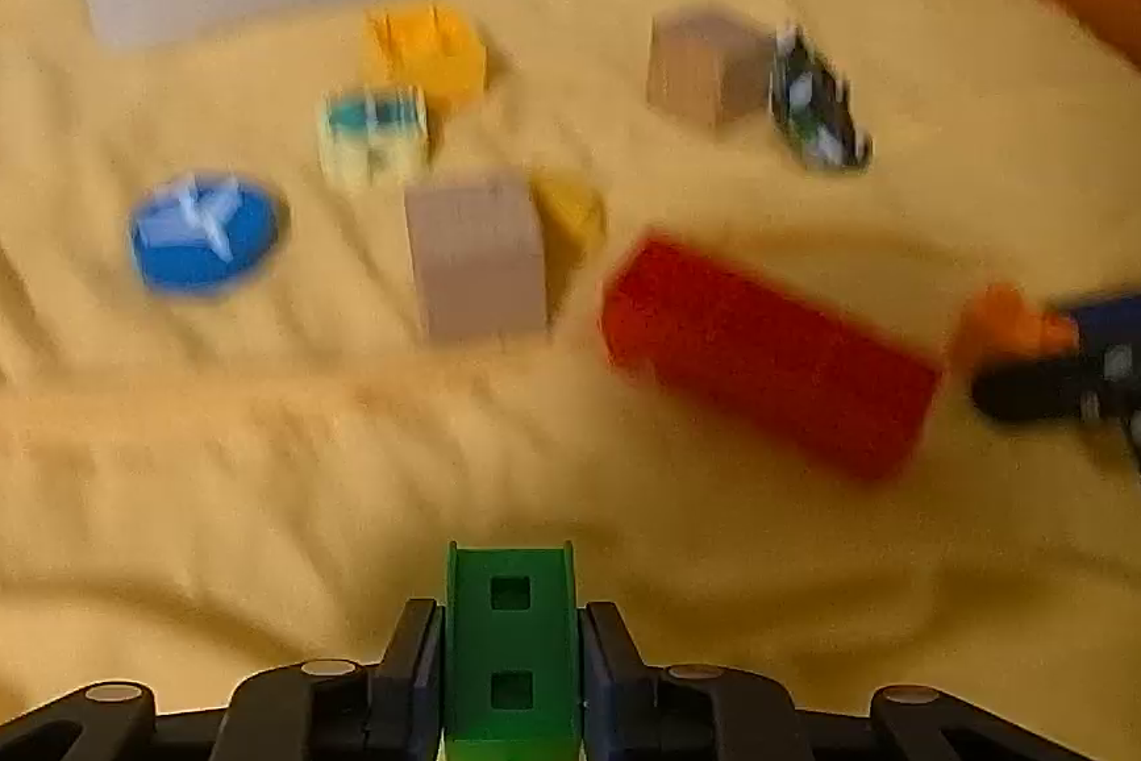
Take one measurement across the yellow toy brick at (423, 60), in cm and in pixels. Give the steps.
Physical size ≈ 3.6 cm
Opposite edges: (366, 60), (486, 60)
Size in the image = 486 - 366 = 120 px
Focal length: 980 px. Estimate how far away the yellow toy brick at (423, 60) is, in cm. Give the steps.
Distance from the camera = focal length * physical size / size in the image = 980 * 3.6 / 120 = 29.4 cm
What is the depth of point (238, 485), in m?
0.198
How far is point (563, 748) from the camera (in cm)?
12.9
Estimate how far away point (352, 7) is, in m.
0.343
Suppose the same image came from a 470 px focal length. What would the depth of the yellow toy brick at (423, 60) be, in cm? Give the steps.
Distance from the camera = focal length * physical size / size in the image = 470 * 3.6 / 120 = 14.1 cm
